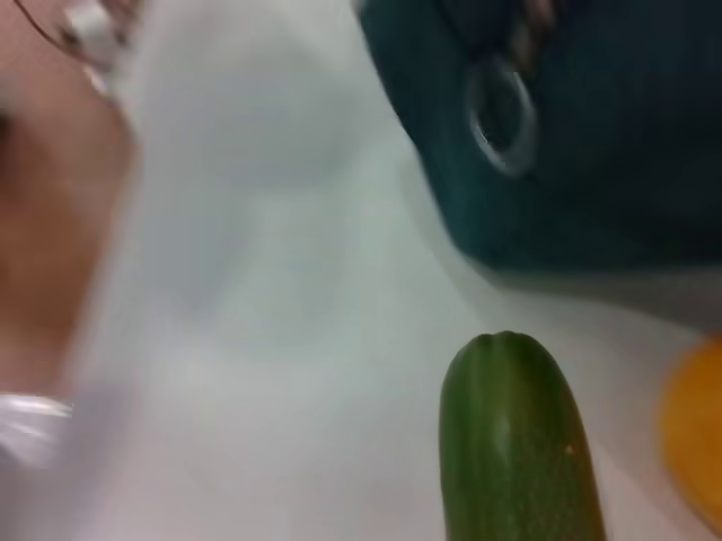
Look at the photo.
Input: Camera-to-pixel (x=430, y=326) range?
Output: ~22.3 centimeters
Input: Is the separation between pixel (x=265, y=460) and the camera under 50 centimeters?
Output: yes
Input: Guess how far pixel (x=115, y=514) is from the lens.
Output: ~20.6 centimeters
